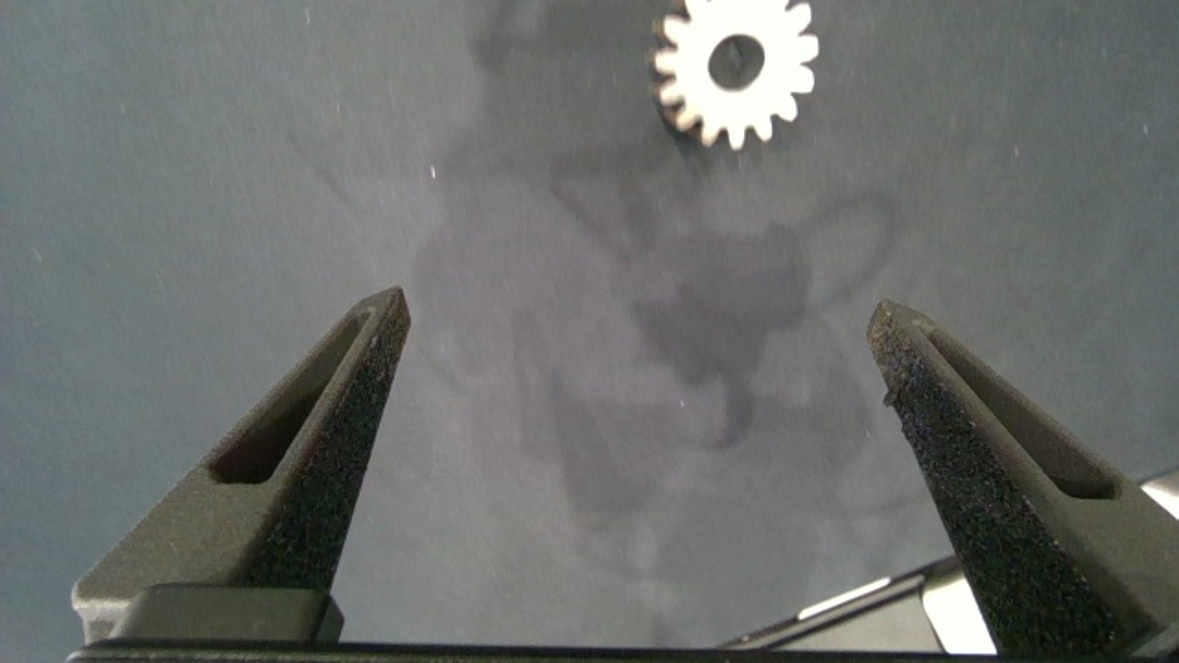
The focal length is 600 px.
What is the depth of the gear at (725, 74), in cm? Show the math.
Physical size ≈ 3.9 cm
Edge pixels: (662, 74), (811, 74)
Size in the image = 811 - 662 = 149 px
Distance from the camera = focal length * physical size / size in the image = 600 * 3.9 / 149 = 15.7 cm
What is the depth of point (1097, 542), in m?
0.069
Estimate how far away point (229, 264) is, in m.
0.197
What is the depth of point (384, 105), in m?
0.178
